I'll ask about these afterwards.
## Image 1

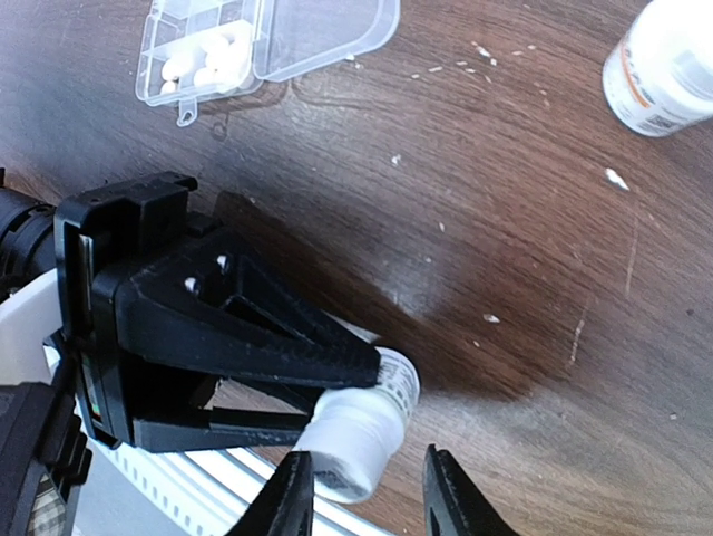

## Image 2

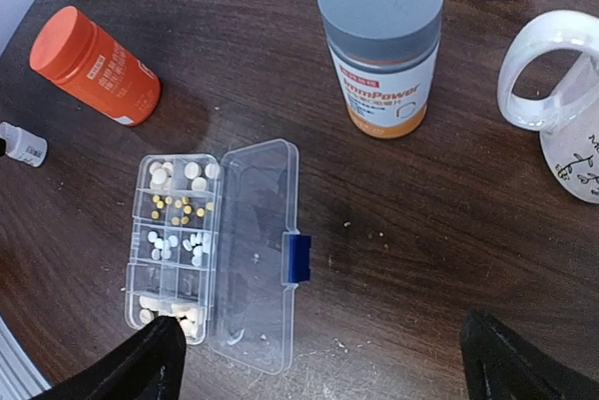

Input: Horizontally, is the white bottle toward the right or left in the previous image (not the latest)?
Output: Right.
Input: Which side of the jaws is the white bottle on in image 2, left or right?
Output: Left.
